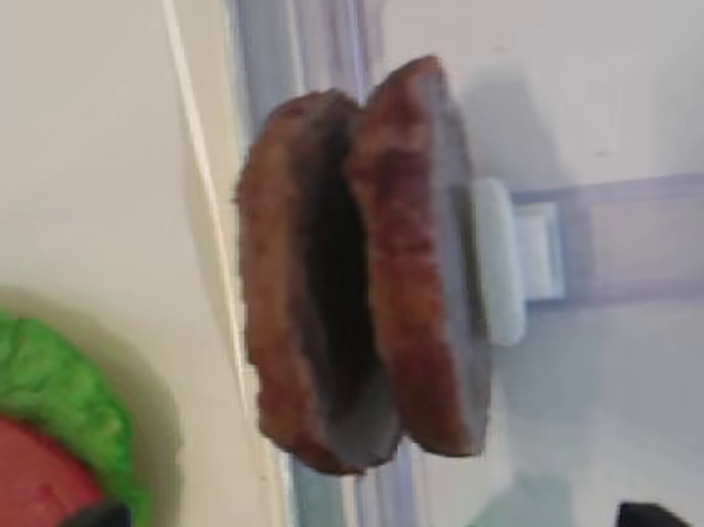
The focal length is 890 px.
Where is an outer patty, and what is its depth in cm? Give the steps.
Position in the image: (325, 405)
Opposite edges: (286, 102), (333, 473)
Size in the image = sqrt((333 - 286)^2 + (473 - 102)^2) = 374 px
Real size: about 8.1 cm
Depth = focal length * real size / size in the image = 890 * 8.1 / 374 = 19.3 cm
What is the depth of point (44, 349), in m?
0.265
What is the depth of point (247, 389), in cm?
27.5
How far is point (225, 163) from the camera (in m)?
0.266
